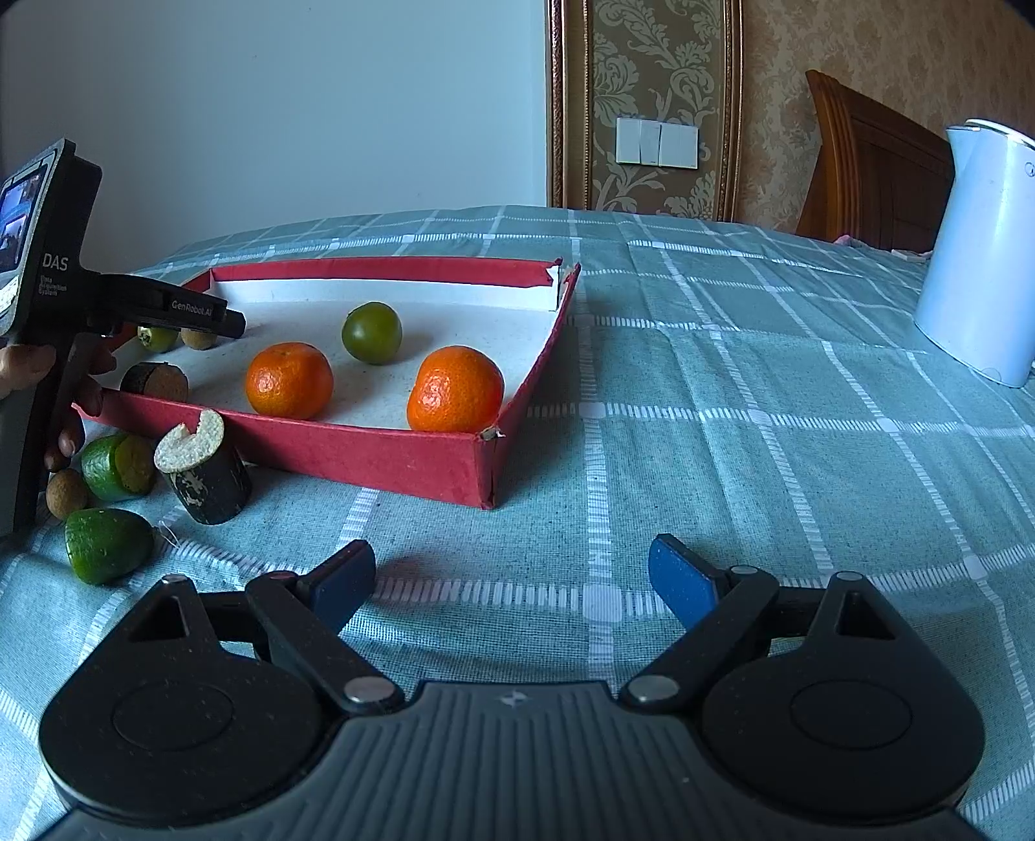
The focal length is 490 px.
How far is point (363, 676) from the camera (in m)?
0.06
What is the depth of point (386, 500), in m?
0.18
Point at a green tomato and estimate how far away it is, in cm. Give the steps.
Position in the image: (372, 334)
Endpoints: (359, 359), (386, 305)
Apparent size = sqrt((386 - 359)^2 + (359 - 305)^2) = 60 px
Real size: about 3.4 cm
Depth = focal length * real size / apparent size = 490 * 3.4 / 60 = 27.8 cm
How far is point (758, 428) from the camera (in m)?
0.22
